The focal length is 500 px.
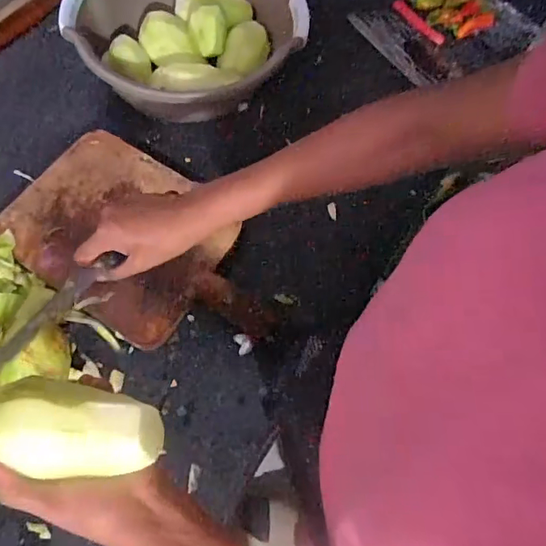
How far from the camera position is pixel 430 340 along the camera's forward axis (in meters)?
0.30

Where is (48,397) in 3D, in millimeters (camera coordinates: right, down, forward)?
(-169, 91, 374)

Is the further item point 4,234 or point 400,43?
point 400,43

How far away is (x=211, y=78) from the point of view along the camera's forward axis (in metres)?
0.73

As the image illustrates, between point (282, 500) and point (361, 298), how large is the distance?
0.848 ft

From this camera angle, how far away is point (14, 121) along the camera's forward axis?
2.571 ft

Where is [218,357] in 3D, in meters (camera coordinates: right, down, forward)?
(-0.074, 0.106, 0.670)

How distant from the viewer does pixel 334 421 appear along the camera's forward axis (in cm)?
41.8

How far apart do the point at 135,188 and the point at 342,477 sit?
502mm

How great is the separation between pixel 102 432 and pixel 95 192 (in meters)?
0.42

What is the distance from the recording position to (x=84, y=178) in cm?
69.9

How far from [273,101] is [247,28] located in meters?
0.14

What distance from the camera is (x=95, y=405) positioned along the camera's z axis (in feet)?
1.22

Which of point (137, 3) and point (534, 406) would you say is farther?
point (137, 3)

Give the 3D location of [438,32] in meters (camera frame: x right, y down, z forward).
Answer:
(0.321, -0.472, 0.964)

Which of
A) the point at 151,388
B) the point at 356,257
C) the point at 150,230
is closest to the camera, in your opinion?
the point at 150,230

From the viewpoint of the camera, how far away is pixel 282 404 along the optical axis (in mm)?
655

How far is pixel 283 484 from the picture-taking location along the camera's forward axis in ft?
2.00

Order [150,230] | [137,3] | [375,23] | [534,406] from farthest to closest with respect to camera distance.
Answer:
[375,23], [137,3], [150,230], [534,406]

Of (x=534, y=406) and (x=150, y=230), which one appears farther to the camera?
(x=150, y=230)

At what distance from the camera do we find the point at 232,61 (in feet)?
2.57

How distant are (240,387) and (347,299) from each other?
181 mm

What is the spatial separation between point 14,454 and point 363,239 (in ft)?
1.58
